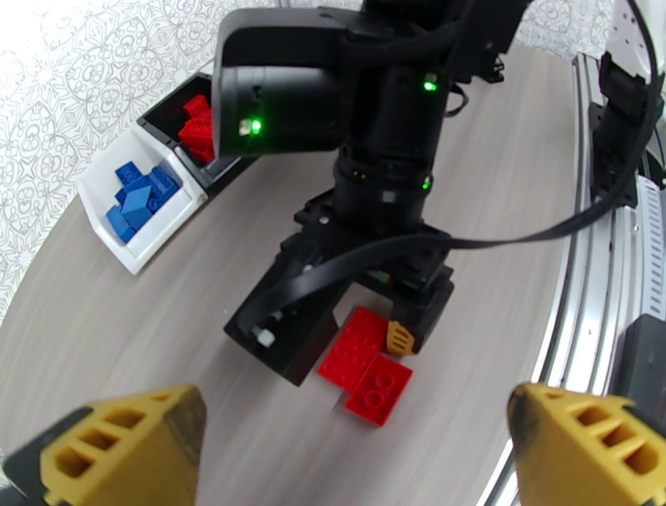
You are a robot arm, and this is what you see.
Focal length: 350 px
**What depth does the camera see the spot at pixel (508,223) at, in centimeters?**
About 31.3 centimeters from the camera.

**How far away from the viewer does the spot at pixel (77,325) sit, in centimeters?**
It's about 31.5 centimeters away.

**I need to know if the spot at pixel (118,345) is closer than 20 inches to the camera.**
Yes.

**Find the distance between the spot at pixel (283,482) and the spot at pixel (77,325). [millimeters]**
It comes to 317 millimeters.

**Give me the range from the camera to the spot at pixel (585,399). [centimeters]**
6.9 centimeters from the camera.

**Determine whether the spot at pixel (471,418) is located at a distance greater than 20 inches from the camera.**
No.

